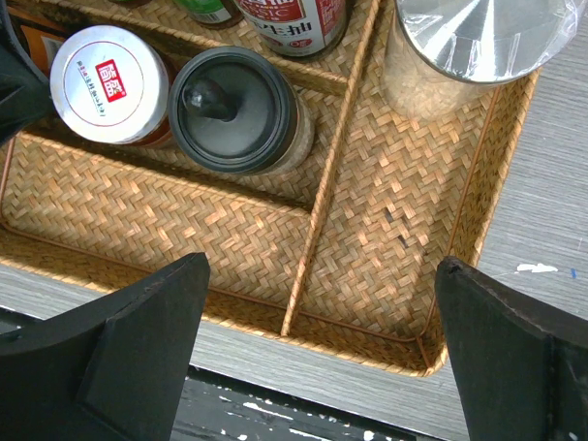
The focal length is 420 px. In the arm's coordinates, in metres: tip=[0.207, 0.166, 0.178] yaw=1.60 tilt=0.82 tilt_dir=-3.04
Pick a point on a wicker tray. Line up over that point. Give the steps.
Wicker tray: at (360, 237)
Spot straight below the gripper: (339, 225)
Gap right in the image ≈ 0.016 m
Gap up in the image ≈ -0.009 m
Image right, in the arm's axes = (cos(yaw), sin(yaw)) = (cos(1.60), sin(1.60)) = (-0.029, 1.000)
Image up, in the arm's axes = (-sin(yaw), cos(yaw)) = (-1.000, -0.029)
Move = gap right × image right + gap up × image up = 0.016 × (-0.029, 1.000) + (-0.009) × (-1.000, -0.029) = (0.009, 0.016) m
New position = tip + move = (0.207, 0.166) + (0.009, 0.016) = (0.216, 0.182) m
Length of the move = √(0.009² + 0.016²) = 0.018 m
Already lined up (within 0.02 m)? 0.018 < 0.02, so yes
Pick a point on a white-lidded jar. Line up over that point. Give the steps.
White-lidded jar: at (109, 73)
Spot straight below the gripper: (339, 225)
Gap right in the image ≈ -0.115 m
Gap up in the image ≈ 0.088 m
Image right, in the arm's axes = (cos(yaw), sin(yaw)) = (cos(1.60), sin(1.60)) = (-0.029, 1.000)
Image up, in the arm's axes = (-sin(yaw), cos(yaw)) = (-1.000, -0.029)
Move = gap right × image right + gap up × image up = -0.115 × (-0.029, 1.000) + 0.088 × (-1.000, -0.029) = (-0.085, -0.118) m
New position = tip + move = (0.207, 0.166) + (-0.085, -0.118) = (0.122, 0.048) m
Length of the move = √((-0.085)² + (-0.118)²) = 0.145 m
Already lined up (within 0.02 m)? 0.145 ≥ 0.02, so no
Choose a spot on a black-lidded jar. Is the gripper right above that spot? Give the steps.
Black-lidded jar: at (241, 121)
Spot straight below the gripper: (339, 225)
Gap right in the image ≈ -0.041 m
Gap up in the image ≈ 0.059 m
Image right, in the arm's axes = (cos(yaw), sin(yaw)) = (cos(1.60), sin(1.60)) = (-0.029, 1.000)
Image up, in the arm's axes = (-sin(yaw), cos(yaw)) = (-1.000, -0.029)
Move = gap right × image right + gap up × image up = -0.041 × (-0.029, 1.000) + 0.059 × (-1.000, -0.029) = (-0.058, -0.043) m
New position = tip + move = (0.207, 0.166) + (-0.058, -0.043) = (0.149, 0.123) m
Length of the move = √((-0.058)² + (-0.043)²) = 0.072 m
Lined up (within 0.02 m)? 0.072 ≥ 0.02, so no
